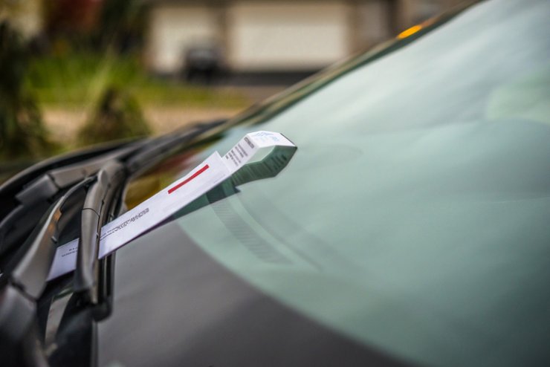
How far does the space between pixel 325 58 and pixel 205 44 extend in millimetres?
4357

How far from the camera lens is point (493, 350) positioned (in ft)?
2.14

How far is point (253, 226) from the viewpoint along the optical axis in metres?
0.94

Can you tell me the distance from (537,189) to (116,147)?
121 cm

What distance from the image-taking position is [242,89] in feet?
52.6

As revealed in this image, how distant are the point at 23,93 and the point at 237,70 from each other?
19041 mm

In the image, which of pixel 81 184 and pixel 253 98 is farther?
pixel 253 98

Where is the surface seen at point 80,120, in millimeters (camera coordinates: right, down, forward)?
(-1507, -487, 4754)

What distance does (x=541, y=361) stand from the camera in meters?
0.64

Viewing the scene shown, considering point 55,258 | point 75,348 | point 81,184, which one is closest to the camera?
point 75,348

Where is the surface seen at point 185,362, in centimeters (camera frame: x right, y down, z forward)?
(-10, 21, 70)

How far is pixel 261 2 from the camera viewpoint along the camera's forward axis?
21.8 m

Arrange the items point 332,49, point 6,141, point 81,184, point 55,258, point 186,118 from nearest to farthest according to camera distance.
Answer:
point 55,258, point 81,184, point 6,141, point 186,118, point 332,49

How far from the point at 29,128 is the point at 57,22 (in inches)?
904

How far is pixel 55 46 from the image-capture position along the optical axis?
6.22m

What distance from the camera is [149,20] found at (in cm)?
2217

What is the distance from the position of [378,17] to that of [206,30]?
634cm

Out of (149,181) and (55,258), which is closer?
(55,258)

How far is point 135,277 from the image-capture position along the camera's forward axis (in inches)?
33.9

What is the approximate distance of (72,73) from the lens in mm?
4934

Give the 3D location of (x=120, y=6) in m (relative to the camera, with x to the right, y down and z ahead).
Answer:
(-1.00, -1.15, 3.97)

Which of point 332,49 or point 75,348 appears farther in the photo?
point 332,49

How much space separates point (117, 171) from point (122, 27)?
341 centimetres
